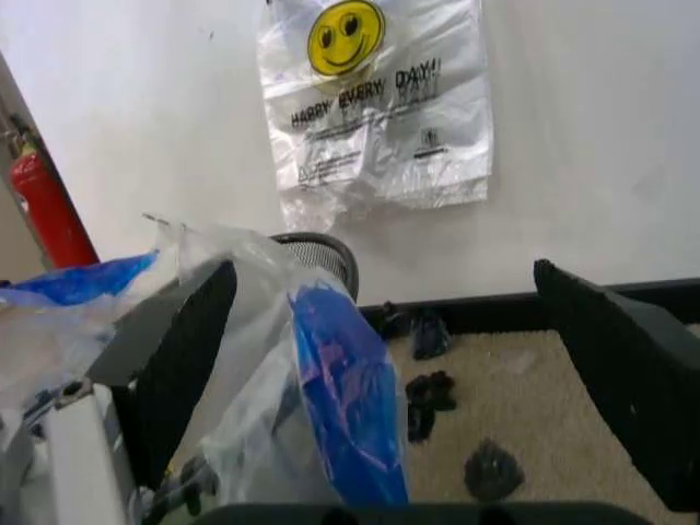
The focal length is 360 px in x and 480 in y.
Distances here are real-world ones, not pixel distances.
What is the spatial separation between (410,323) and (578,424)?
263mm

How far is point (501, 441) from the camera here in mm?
441

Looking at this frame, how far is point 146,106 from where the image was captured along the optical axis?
0.662 meters

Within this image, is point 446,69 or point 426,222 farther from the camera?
point 426,222

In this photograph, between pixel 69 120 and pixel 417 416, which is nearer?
pixel 417 416

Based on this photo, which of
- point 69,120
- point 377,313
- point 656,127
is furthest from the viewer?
point 69,120

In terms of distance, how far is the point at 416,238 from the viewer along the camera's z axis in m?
0.568

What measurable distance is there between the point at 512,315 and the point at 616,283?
0.139 meters

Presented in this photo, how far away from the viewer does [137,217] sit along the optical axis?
778 mm

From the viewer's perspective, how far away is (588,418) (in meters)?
0.428

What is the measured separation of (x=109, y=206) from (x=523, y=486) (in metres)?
0.893

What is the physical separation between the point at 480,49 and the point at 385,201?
17.6 centimetres

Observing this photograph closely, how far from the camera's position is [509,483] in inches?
15.76

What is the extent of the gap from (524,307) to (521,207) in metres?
0.126

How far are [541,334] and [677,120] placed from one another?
0.853 feet

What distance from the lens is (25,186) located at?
83.6 cm

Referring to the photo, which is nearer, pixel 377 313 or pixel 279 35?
pixel 279 35

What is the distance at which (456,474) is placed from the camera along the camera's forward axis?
430 millimetres

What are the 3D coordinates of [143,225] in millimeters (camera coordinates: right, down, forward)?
(-454, -62, 781)

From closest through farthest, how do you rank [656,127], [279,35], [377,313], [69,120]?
1. [656,127]
2. [279,35]
3. [377,313]
4. [69,120]

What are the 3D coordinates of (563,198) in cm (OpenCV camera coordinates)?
(28.9, -6.5, 47.1)

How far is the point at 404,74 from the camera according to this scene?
17.04 inches

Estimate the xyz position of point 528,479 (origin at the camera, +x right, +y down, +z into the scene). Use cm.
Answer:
(20.6, 18.5, 39.9)
